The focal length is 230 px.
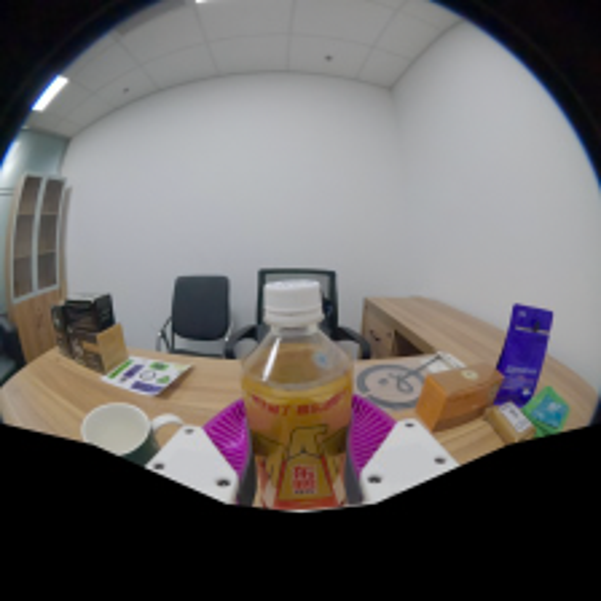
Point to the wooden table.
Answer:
[60,393]

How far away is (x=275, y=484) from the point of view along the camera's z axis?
97 mm

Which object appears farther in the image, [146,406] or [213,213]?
[213,213]

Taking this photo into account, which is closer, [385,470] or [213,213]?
[385,470]

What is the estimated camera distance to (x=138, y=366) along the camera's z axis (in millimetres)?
423

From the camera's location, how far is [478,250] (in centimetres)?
86.8

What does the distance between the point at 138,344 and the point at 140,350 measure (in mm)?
1409

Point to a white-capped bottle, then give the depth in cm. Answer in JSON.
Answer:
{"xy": [296, 403], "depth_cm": 8.6}

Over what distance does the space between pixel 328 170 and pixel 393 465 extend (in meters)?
1.706

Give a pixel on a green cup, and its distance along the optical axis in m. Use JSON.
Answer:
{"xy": [124, 427], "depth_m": 0.164}

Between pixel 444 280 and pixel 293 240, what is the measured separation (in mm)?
993

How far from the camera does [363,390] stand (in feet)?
1.336

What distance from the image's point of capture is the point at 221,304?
1347mm

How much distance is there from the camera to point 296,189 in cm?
147.3

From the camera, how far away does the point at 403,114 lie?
4.299ft

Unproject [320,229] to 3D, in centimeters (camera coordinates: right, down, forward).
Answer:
(12.6, -47.4, 154.2)

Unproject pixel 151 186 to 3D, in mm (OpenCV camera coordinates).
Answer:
(-1143, -857, 1347)

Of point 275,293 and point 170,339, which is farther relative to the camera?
point 170,339

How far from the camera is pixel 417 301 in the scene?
123.6 cm

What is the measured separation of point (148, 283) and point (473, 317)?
206.5 cm
